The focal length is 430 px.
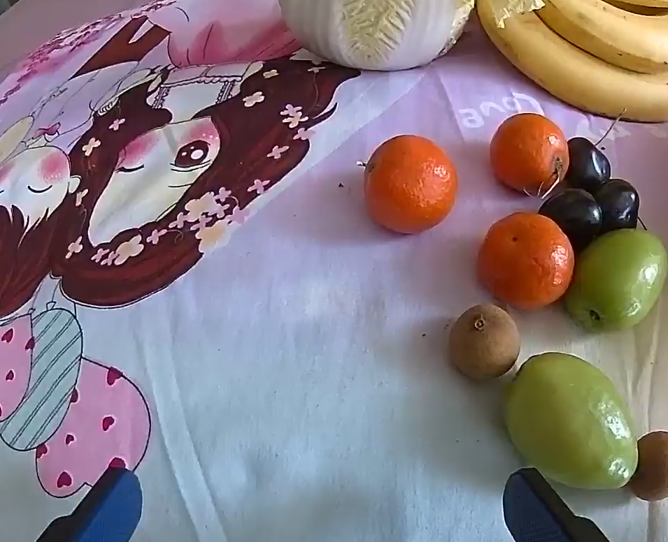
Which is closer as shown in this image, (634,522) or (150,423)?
(634,522)

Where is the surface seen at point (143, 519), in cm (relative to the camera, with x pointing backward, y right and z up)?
(-14.1, -7.9, -9.9)

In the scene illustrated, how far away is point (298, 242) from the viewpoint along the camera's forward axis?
0.662 ft

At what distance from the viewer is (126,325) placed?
189 millimetres

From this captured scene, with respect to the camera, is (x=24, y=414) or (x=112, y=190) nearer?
(x=24, y=414)

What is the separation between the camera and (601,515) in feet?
0.395

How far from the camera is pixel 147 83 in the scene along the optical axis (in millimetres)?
298

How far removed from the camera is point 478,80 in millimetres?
256

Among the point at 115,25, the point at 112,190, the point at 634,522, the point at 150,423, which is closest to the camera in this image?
the point at 634,522

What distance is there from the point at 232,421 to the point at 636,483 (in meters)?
0.166

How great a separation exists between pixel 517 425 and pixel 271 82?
0.256m

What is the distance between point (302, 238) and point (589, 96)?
0.216 meters

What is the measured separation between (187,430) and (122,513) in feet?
0.242

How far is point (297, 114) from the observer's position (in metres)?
0.253

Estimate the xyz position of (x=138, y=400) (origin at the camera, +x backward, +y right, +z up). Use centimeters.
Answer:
(-16.8, -8.7, -5.5)

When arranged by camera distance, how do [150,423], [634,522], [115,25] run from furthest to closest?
[115,25] → [150,423] → [634,522]

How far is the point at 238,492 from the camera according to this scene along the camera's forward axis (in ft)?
0.473

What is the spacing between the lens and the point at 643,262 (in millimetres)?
150

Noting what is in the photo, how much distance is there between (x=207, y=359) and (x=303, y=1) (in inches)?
8.59

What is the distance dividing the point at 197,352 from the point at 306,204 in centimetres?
8.9

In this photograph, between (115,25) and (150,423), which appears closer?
(150,423)

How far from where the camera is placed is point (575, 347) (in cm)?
16.0

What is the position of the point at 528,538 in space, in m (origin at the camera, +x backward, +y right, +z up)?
(-0.086, 0.051, -0.066)
